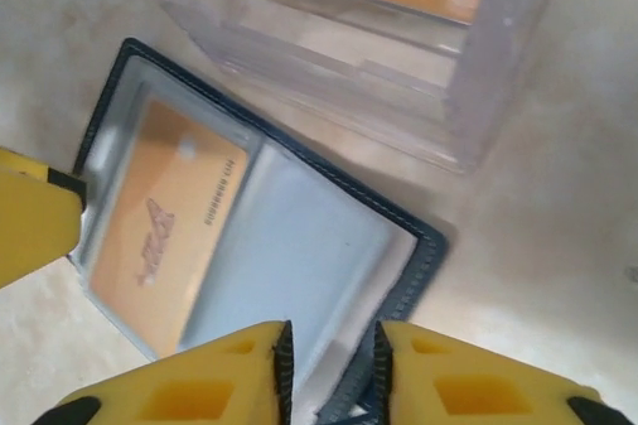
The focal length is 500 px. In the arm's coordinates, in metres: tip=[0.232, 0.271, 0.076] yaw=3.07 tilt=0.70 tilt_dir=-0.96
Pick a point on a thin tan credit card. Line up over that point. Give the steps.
Thin tan credit card: at (184, 172)
Spot straight below the gripper: (436, 287)
Error right in the picture: about -0.089 m
Error up in the picture: about 0.037 m
Picture right, in the arm's axes = (cos(yaw), sin(yaw)) = (cos(3.07), sin(3.07)) = (-0.997, 0.072)
Picture up, in the arm's axes = (-sin(yaw), cos(yaw)) = (-0.072, -0.997)
Move = error right * picture right + error up * picture up = -0.089 * (-0.997, 0.072) + 0.037 * (-0.072, -0.997) = (0.086, -0.043) m
Target = tip + move = (0.232, 0.271) + (0.086, -0.043) = (0.318, 0.228) m
Distance to move = sqrt(0.086^2 + (-0.043)^2) = 0.096 m
Lined up before the move (within 0.02 m)? 0.096 >= 0.02, so no
